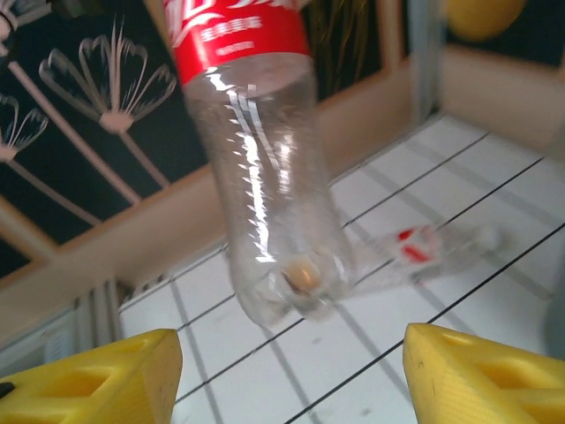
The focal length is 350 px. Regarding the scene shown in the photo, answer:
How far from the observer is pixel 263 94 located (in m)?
0.14

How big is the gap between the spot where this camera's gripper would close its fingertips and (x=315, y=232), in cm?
7.3

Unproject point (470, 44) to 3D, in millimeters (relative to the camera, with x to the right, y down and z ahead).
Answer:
(326, -295, 596)

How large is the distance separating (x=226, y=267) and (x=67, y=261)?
269mm

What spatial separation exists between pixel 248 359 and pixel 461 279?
0.29 meters

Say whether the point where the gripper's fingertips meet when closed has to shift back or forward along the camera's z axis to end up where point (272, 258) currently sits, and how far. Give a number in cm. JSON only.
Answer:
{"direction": "forward", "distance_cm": 6.4}

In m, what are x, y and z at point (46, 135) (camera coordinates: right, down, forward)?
(-0.321, -0.109, 0.470)

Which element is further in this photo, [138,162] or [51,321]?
[51,321]

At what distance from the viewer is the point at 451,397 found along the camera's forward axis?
0.222 feet

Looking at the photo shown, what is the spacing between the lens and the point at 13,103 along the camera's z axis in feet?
1.43

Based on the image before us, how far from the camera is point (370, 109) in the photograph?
70.1 cm

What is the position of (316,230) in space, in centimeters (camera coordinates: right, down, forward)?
(1.6, 0.7, 15.9)

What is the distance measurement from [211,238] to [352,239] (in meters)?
0.29

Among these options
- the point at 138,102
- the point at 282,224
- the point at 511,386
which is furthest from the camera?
the point at 138,102

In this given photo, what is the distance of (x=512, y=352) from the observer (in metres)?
0.07

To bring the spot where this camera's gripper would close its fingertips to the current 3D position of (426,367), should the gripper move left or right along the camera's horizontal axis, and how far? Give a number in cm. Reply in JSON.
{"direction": "right", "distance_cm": 3.1}

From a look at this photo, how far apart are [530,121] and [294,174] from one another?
60.2cm

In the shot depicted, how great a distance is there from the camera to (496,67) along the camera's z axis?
0.58 metres

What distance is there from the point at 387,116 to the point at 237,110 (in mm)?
654

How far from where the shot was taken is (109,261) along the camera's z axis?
619 millimetres

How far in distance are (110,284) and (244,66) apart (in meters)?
0.60

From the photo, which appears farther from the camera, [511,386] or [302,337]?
[302,337]

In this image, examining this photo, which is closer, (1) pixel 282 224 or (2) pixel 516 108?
(1) pixel 282 224

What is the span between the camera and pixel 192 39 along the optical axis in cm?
14.1

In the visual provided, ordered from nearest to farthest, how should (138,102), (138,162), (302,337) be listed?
(302,337), (138,102), (138,162)

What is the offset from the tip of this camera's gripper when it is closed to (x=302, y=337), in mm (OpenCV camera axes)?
(24, 126, 363)

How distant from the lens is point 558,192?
0.49m
